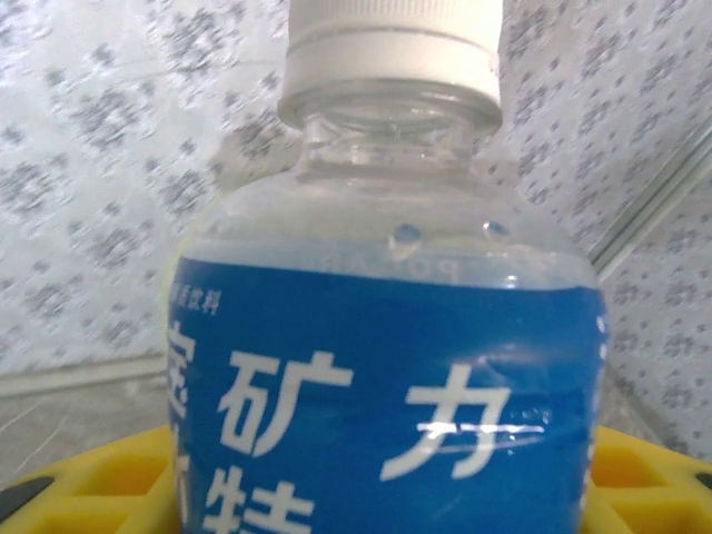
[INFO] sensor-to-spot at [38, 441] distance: 414mm
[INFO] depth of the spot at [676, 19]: 470mm
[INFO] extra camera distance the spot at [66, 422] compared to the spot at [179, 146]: 78mm
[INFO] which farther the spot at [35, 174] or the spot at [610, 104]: the spot at [610, 104]
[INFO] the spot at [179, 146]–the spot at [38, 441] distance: 316mm
